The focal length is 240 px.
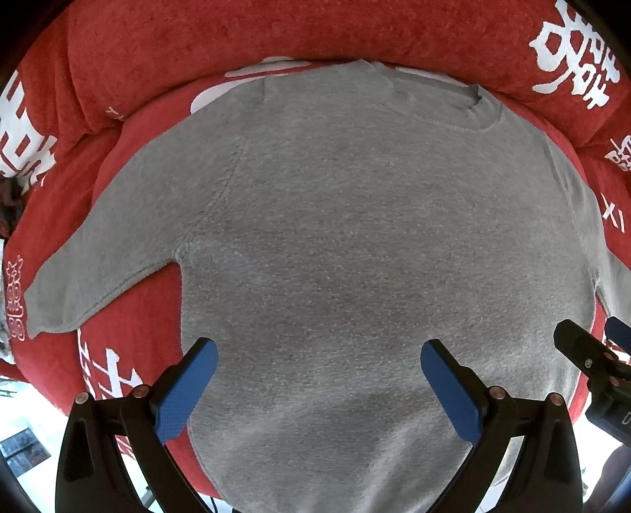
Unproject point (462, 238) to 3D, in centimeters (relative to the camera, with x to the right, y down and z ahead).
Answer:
(10.4, -2.2, 15.1)

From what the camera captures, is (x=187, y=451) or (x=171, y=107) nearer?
(x=187, y=451)

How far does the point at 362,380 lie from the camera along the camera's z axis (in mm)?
132

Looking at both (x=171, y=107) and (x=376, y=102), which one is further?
(x=171, y=107)

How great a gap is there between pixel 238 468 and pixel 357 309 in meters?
0.132

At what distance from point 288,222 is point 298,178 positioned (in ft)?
0.108

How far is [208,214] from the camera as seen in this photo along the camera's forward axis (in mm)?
156

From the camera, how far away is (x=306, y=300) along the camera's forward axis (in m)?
0.146

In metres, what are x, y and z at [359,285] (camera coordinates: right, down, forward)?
(0.026, 0.009, 0.146)

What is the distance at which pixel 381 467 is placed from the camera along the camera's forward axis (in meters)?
0.114

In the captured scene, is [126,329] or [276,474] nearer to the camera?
[276,474]

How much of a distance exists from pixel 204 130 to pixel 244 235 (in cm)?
11.2

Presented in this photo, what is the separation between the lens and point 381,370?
13.4 centimetres

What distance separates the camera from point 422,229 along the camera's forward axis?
5.97 inches

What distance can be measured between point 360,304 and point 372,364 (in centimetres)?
3.8

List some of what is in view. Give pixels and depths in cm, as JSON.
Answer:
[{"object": "red cover", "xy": [130, 355], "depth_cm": 17.2}]

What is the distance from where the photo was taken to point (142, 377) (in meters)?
0.170

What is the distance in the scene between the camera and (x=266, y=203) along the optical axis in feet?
0.512
